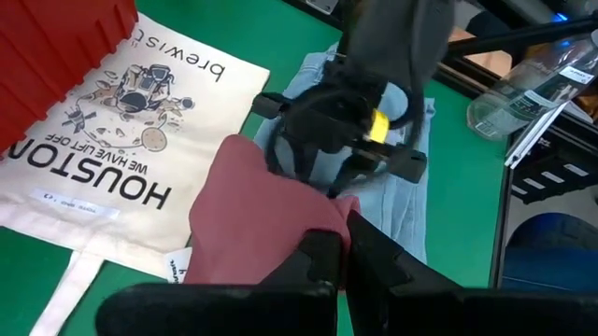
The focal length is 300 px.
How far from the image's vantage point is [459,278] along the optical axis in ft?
1.407

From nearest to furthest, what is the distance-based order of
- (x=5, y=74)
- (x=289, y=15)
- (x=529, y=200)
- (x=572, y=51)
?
(x=5, y=74) < (x=572, y=51) < (x=289, y=15) < (x=529, y=200)

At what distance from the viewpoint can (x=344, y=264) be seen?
0.086 meters

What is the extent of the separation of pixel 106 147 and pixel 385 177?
0.366 metres

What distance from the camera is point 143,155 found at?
0.389 metres

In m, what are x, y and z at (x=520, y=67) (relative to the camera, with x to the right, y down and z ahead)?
(0.351, -0.165, 0.479)

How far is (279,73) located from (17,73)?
0.319 meters

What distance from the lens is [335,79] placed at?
0.266m

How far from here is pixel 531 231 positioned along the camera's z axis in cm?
73.8

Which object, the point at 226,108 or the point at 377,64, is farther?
the point at 226,108

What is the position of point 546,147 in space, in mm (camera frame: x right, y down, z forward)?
(486, -47, 594)

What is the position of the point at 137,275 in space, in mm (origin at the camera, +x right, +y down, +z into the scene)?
(-184, 118, 336)

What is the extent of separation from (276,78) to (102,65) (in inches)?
9.76

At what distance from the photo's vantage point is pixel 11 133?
0.331 meters

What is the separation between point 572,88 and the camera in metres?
0.410

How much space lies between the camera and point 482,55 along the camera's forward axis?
0.601 m

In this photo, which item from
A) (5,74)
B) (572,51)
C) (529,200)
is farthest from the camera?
(529,200)

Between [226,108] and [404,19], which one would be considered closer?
[404,19]

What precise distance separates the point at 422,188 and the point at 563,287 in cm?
40.1

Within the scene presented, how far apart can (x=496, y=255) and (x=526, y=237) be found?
37.4 centimetres

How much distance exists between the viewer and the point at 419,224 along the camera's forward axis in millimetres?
405

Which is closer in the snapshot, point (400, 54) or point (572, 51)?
point (400, 54)
